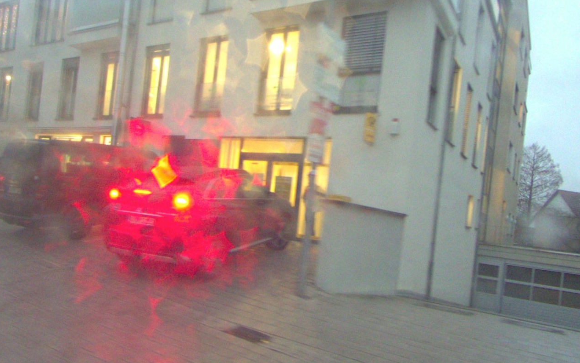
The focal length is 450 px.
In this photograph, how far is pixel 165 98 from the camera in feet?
49.8

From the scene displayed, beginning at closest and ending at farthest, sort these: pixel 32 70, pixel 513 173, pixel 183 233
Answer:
1. pixel 183 233
2. pixel 32 70
3. pixel 513 173

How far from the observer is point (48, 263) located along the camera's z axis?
7.07 m

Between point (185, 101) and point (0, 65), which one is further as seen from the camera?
point (0, 65)

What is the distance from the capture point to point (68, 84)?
1868 centimetres

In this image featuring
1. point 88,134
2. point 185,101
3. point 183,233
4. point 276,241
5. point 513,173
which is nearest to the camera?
point 183,233

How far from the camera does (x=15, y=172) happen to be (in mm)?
8799

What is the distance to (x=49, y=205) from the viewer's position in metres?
8.58

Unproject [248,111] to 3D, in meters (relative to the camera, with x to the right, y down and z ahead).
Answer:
(-1.24, -1.96, 13.47)

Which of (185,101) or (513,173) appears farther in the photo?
(513,173)

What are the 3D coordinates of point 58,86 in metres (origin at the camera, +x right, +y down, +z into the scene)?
(-9.60, -3.79, 18.51)

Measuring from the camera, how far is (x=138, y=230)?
6552 mm

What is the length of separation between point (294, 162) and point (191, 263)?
6690 millimetres

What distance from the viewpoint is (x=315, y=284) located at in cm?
732

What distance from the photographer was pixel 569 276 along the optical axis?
22464 mm

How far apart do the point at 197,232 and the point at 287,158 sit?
6538 mm

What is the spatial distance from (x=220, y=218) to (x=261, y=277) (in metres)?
1.20

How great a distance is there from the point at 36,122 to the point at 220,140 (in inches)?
393

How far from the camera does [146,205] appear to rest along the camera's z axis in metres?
6.49

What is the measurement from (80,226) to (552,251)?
78.4 feet

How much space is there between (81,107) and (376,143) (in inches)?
475

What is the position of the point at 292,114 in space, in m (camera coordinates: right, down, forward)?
(0.05, -1.77, 12.71)

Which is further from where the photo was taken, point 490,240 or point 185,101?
point 490,240
